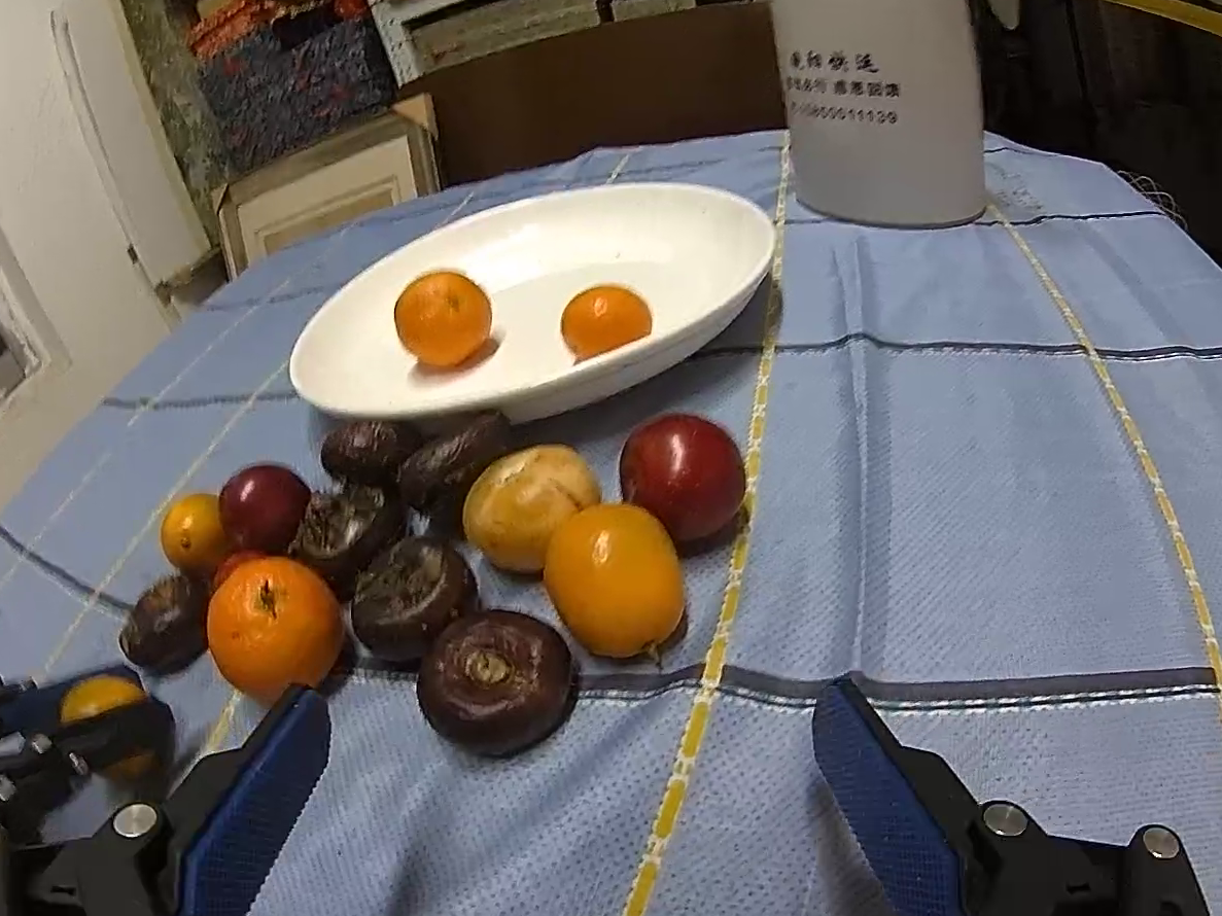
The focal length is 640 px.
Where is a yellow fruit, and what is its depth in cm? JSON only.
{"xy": [526, 492], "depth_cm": 18.3}
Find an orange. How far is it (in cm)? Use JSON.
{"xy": [612, 571], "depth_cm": 15.7}
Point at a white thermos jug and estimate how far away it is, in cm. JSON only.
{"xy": [875, 45], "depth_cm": 25.6}
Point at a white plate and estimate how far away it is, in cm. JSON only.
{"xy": [686, 246], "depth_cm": 33.6}
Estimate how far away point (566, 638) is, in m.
0.18
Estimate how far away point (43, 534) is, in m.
0.34
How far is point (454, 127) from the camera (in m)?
1.08
